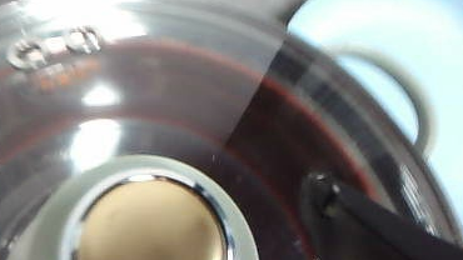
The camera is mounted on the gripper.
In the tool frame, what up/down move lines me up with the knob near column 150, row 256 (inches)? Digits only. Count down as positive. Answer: 1.0
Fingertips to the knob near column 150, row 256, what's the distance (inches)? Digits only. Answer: 1.1
